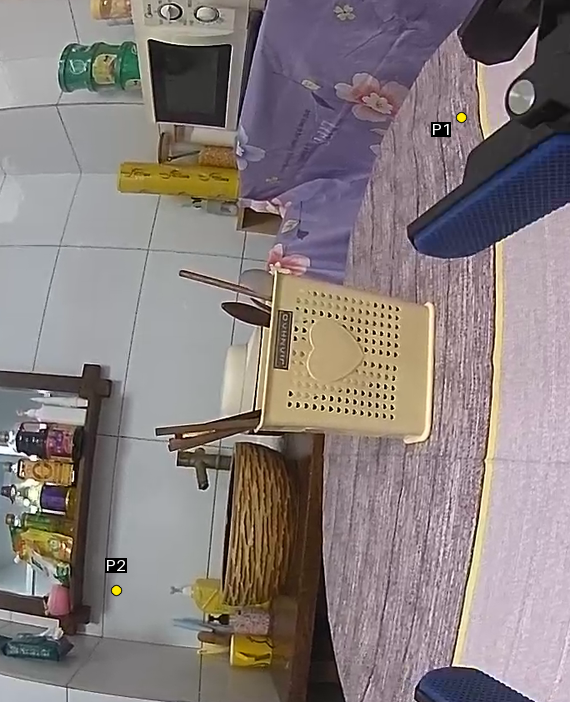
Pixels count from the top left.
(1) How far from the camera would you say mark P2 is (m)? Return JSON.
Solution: {"result_m": 1.27}
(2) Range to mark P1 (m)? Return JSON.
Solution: {"result_m": 0.43}
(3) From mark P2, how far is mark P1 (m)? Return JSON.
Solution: {"result_m": 1.38}
